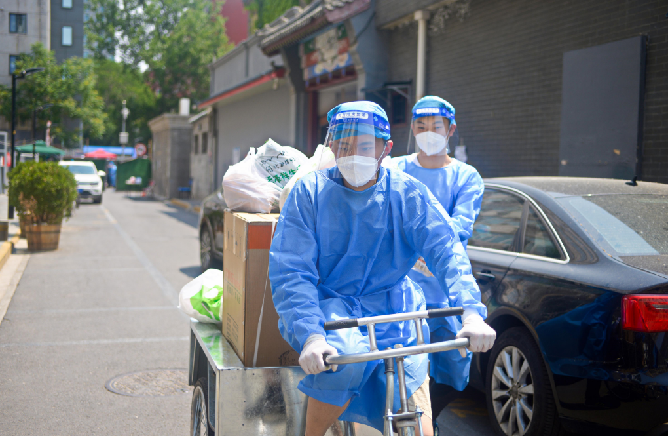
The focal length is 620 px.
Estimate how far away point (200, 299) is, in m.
3.512
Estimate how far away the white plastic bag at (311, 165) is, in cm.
312.7
